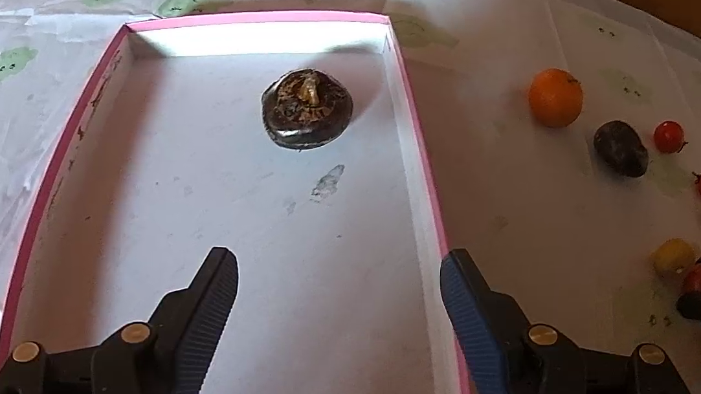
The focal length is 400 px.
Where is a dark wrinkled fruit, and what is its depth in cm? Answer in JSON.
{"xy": [309, 109], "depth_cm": 20.0}
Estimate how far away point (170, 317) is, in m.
0.08
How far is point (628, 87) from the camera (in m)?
0.29
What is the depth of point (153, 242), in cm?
17.4
